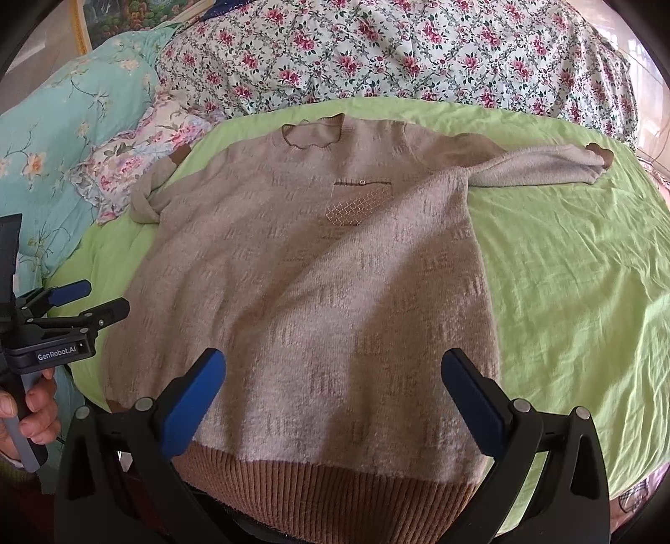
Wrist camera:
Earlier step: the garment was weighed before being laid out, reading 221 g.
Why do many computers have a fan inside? The fan moves air to carry heat away so the parts don't overheat.
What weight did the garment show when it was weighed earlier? 221 g
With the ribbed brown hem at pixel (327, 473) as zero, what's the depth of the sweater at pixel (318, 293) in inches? 2.6 inches
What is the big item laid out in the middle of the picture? A beige-brown sweater
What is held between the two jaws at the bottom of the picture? Nothing, the jaws are open
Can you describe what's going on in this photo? A beige-brown sweater is spread out on a light green sheet with floral fabrics around it, while open gripper jaws show at the bottom and a hand holds another gripper at the left.
